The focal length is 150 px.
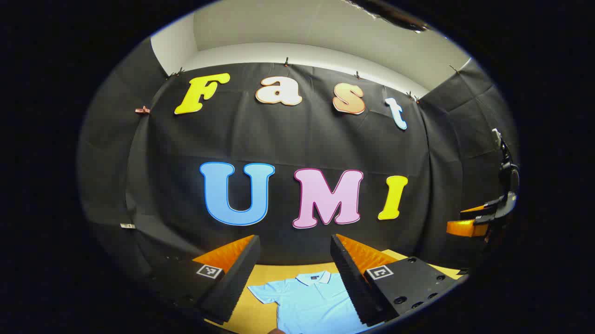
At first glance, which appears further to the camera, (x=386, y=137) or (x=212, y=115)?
(x=386, y=137)

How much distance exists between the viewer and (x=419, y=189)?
744mm

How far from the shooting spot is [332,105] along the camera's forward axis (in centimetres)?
69.5

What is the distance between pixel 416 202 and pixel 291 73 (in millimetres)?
1221

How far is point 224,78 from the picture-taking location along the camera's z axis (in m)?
0.601

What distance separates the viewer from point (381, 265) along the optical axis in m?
0.068

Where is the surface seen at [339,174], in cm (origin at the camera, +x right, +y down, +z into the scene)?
(19.8, 2.9, 67.2)

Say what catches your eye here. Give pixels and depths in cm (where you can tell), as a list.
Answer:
- wooden desk [253, 310]
- black cloth wall [288, 139]: 64.8 cm

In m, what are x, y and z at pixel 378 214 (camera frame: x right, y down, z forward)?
(0.449, 0.286, 0.701)

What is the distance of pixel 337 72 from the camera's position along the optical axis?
725 millimetres

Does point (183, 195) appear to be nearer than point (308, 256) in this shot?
Yes

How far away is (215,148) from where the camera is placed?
57.6 centimetres

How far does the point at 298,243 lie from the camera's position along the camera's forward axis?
25.45 inches

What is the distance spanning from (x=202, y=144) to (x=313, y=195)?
1.867 feet

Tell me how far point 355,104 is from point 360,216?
692mm

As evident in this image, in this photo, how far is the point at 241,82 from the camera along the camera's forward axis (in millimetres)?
622

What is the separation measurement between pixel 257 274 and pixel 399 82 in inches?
75.55

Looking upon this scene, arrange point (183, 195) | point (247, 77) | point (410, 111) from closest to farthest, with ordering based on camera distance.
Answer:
point (183, 195), point (247, 77), point (410, 111)
